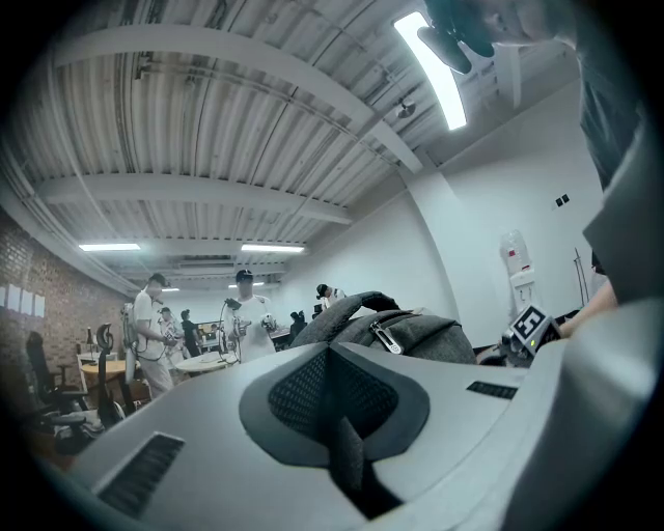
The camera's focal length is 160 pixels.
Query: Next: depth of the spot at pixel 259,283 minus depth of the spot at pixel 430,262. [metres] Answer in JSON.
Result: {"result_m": 2.7}
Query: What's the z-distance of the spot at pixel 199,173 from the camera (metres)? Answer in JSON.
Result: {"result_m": 1.5}
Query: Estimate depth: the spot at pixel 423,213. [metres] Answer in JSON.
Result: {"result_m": 2.0}
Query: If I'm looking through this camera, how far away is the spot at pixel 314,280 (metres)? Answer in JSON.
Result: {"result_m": 4.2}
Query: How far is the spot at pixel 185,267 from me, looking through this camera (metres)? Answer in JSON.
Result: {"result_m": 3.0}
